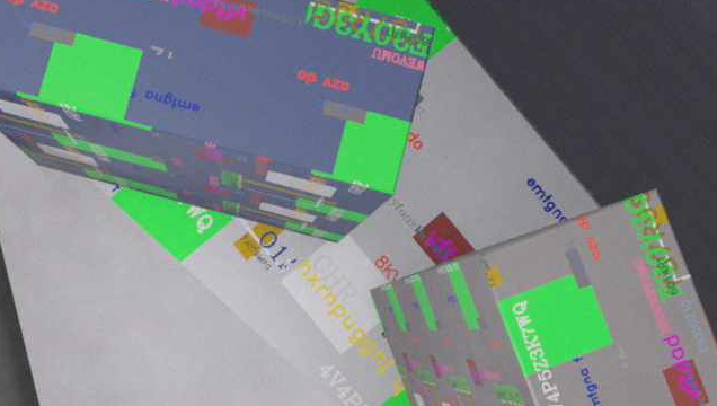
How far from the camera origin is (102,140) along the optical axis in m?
0.452

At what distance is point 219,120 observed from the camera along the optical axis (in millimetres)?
398

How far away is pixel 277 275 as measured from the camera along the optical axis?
61.5 centimetres

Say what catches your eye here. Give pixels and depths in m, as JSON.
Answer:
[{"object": "box", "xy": [184, 77], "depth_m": 0.398}]

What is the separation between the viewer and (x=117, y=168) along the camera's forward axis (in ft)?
1.745

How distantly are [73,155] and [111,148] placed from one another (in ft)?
0.200

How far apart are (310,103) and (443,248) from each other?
0.784 ft

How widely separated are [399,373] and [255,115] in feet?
0.823

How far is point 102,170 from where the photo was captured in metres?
0.557

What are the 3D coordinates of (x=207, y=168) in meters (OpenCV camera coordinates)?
(-0.058, -0.013, 0.456)

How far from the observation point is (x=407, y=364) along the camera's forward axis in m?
0.573

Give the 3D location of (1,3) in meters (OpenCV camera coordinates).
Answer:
(-0.119, -0.067, 0.395)

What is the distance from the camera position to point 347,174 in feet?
1.315

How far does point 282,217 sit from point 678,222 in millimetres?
540

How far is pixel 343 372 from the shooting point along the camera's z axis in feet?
2.011
